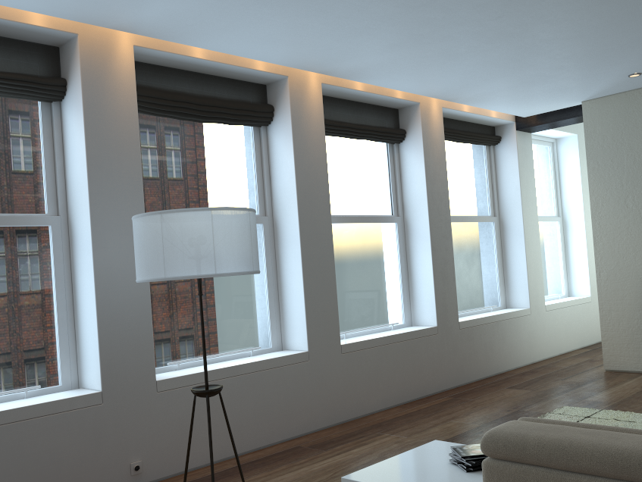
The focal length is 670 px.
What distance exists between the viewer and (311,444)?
205 inches

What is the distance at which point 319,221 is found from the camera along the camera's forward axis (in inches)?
230

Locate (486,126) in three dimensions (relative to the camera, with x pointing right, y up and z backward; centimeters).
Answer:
(209, 143, -846)

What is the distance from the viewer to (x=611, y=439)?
7.56ft

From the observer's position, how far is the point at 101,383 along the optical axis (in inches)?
170

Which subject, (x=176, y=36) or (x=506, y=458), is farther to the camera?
(x=176, y=36)

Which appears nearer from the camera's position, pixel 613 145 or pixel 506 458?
pixel 506 458

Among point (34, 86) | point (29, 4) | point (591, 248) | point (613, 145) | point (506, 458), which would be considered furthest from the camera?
point (591, 248)

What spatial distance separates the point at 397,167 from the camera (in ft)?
23.6

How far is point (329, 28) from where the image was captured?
4631 millimetres

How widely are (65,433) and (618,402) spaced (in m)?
4.50

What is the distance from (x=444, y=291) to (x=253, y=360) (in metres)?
2.57

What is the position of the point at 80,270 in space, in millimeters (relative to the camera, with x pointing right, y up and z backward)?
(-1600, -195, -4481)

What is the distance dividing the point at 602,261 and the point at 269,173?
3.92m

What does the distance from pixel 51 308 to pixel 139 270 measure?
3.90ft

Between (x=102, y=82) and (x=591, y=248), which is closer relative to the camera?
(x=102, y=82)

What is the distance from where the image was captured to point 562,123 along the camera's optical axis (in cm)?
814

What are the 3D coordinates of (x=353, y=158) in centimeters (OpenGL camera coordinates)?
(33, 83, -677)

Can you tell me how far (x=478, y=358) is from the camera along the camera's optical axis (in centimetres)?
740

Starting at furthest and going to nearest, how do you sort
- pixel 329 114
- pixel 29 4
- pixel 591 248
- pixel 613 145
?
pixel 591 248, pixel 613 145, pixel 329 114, pixel 29 4

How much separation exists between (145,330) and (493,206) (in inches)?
210

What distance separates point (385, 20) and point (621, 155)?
388 cm

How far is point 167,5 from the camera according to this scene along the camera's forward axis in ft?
13.3
